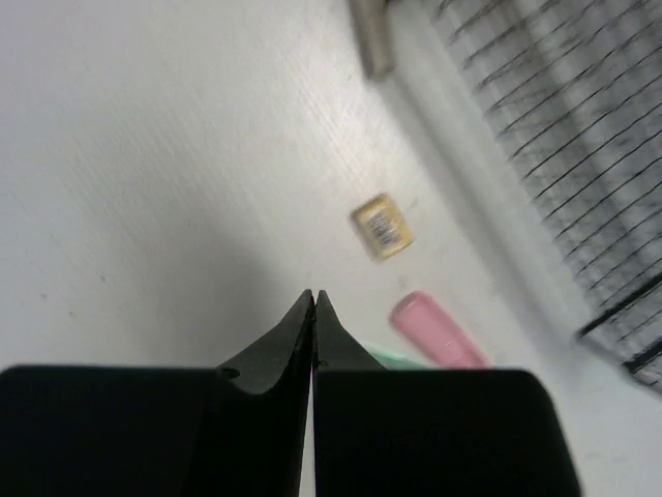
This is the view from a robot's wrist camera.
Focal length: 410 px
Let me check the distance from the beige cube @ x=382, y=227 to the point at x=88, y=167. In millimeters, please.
168 mm.
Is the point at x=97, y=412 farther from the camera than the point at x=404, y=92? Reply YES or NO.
NO.
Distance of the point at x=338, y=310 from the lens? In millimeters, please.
253 mm.
